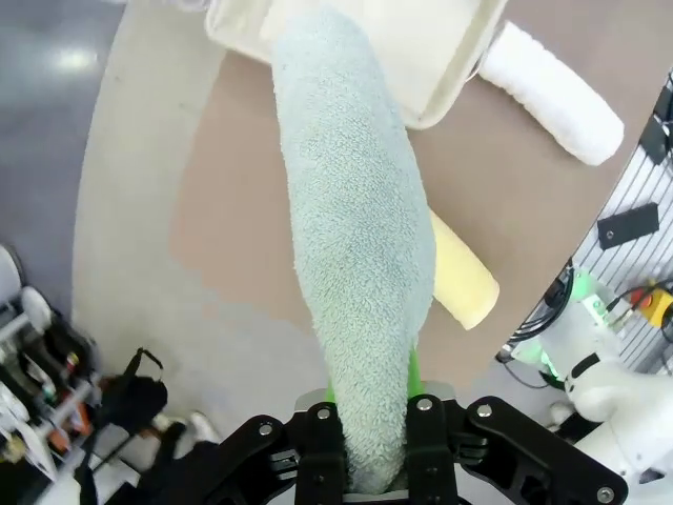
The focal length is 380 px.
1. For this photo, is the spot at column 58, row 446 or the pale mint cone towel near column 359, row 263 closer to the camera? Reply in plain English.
Checking the spot at column 58, row 446 against the pale mint cone towel near column 359, row 263, the one with less depth is the pale mint cone towel near column 359, row 263.
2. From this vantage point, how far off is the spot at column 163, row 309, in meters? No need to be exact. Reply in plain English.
The camera depth at the spot at column 163, row 309 is 1.8 m.
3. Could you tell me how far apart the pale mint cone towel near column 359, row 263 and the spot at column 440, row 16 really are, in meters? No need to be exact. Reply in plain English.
In the real scene, the pale mint cone towel near column 359, row 263 and the spot at column 440, row 16 are separated by 0.4 m, point to point.
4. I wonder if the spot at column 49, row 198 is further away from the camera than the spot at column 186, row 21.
Yes
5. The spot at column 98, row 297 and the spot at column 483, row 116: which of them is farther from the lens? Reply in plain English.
Of the spot at column 98, row 297 and the spot at column 483, row 116, the one sitting further away is the spot at column 98, row 297.
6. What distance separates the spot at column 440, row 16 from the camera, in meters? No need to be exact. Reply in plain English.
The camera sees the spot at column 440, row 16 at a depth of 0.4 m.
